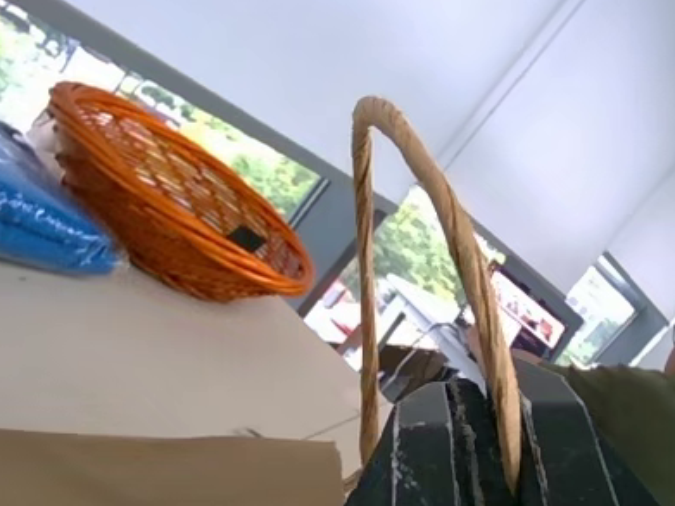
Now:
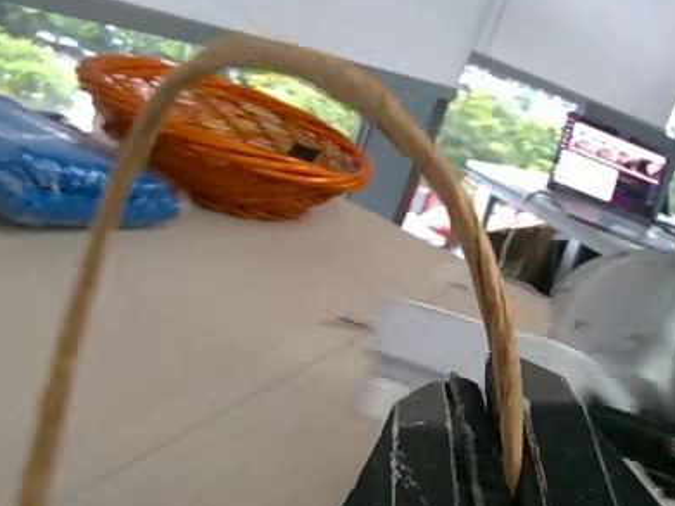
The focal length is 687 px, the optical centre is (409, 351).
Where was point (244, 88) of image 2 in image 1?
[210, 156]
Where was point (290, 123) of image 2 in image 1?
[244, 203]
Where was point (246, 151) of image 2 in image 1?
[201, 230]
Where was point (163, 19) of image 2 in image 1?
[145, 61]
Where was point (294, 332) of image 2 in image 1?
[201, 435]
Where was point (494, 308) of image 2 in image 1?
moved
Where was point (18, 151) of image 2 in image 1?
out of view
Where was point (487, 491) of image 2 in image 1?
on the gripper
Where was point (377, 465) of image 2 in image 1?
on the gripper
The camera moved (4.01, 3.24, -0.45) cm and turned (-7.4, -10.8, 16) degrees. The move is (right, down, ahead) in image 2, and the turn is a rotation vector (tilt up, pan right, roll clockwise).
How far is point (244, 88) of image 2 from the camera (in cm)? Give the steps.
Match in image 1: (210, 156)
Lens distortion: small
Corrected for the turn = (210, 156) rotated by (7.4, 10.8, -16) degrees = (281, 113)
Disparity in x = 281 - 244 = 37 px
Pixels from centre = 281 - 409 = -128 px
Depth = (focal length × move right - pixels from centre × move ahead) / disparity = (687 × 4.01 - (-128) × (-0.45)) / 37 = (2754.87 - 57.6) / 37 = 2697.27 / 37 = 72.9 cm
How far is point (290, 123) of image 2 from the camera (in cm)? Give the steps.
Match in image 1: (244, 203)
Lens distortion: small
Corrected for the turn = (244, 203) rotated by (7.4, 10.8, -16) degrees = (326, 149)
Disparity in x = 326 - 290 = 36 px
Pixels from centre = 326 - 409 = -83 px
Depth = (focal length × move right - pixels from centre × move ahead) / disparity = (687 × 4.01 - (-83) × (-0.45)) / 36 = (2754.87 - 37.35) / 36 = 2717.52 / 36 = 75.5 cm
